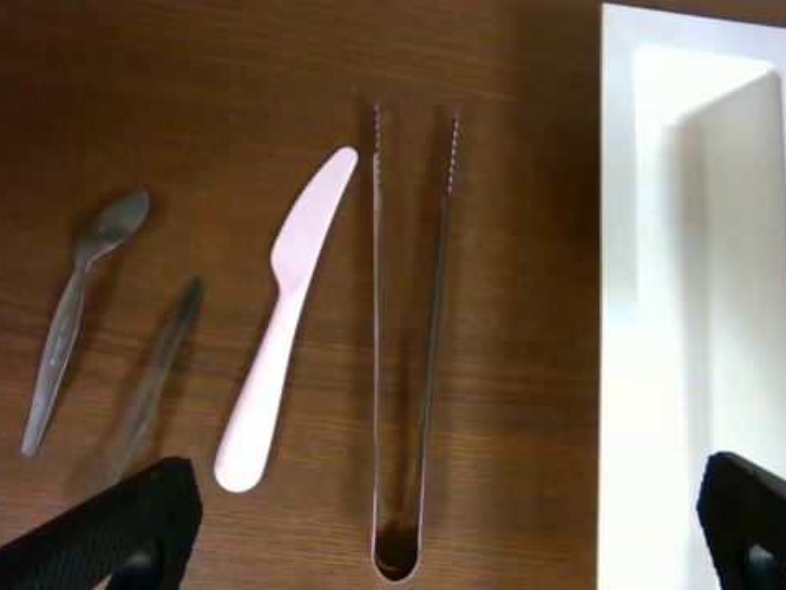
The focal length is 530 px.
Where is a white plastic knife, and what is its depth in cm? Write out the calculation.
Position in the image: (305, 230)
Edges: (229, 488), (328, 160)
Size in the image = sqrt((328 - 229)^2 + (488 - 160)^2) = 343 px
Actual size ≈ 16.3 cm
Distance from the camera = focal length * actual size / size in the image = 530 * 16.3 / 343 = 25.2 cm
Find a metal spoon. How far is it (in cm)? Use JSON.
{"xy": [115, 222], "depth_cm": 25.5}
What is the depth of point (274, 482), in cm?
24.3
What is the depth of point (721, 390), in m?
0.267
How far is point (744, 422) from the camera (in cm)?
25.3
